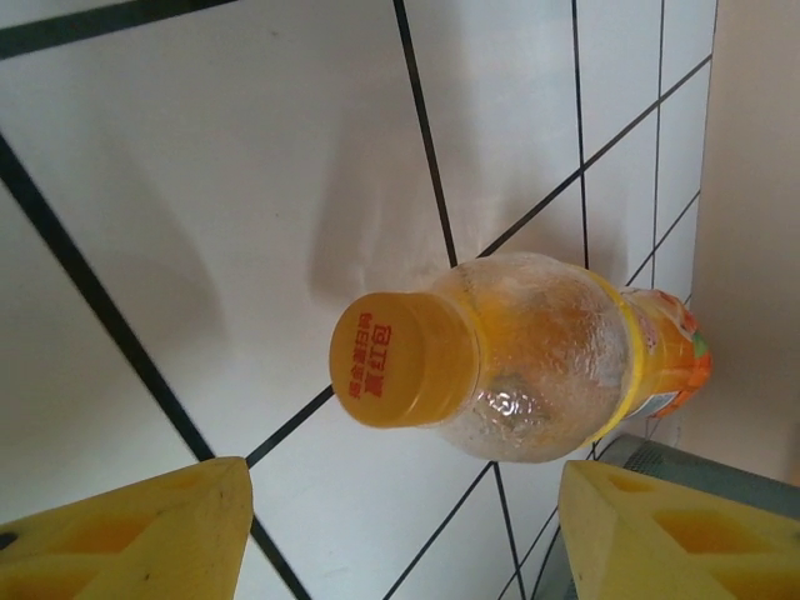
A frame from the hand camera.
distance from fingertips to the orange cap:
26 millimetres.
